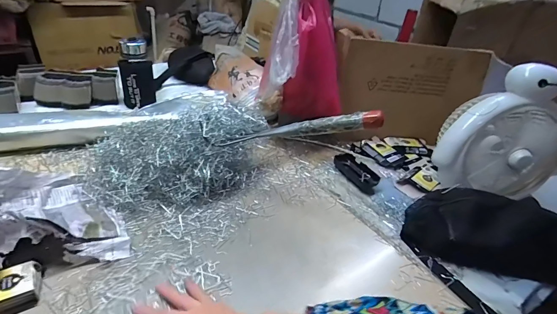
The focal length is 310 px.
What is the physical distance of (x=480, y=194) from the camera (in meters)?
0.489

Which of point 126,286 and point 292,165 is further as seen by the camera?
point 292,165

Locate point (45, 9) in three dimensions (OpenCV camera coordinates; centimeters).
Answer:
(-141.4, -89.5, 186.4)

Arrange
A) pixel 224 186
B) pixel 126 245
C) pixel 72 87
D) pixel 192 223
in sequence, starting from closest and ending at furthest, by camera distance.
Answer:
pixel 126 245
pixel 192 223
pixel 224 186
pixel 72 87

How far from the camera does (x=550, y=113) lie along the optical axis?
54.4cm

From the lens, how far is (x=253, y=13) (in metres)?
1.052

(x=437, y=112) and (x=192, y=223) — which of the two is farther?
(x=437, y=112)

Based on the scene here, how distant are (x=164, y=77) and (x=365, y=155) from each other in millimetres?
648

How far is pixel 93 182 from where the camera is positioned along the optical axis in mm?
510

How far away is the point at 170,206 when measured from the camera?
0.538 m

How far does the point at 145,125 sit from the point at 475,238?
0.583 meters

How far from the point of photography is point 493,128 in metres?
0.579

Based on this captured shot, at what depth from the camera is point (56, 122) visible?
623 millimetres

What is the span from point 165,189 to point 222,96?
366 millimetres

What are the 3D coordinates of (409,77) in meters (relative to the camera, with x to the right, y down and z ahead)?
(0.329, -0.200, 0.768)

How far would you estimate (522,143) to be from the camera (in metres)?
0.611

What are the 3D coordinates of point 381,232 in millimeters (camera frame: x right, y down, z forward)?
(183, 132, 542)

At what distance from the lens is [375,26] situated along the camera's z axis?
186.0 cm

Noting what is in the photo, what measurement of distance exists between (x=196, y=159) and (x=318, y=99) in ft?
1.020

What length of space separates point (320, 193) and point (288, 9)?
1.223 feet

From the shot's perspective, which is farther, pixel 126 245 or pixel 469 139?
pixel 469 139

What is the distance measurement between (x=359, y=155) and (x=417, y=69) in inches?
9.81

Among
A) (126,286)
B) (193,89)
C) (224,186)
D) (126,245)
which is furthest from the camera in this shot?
(193,89)
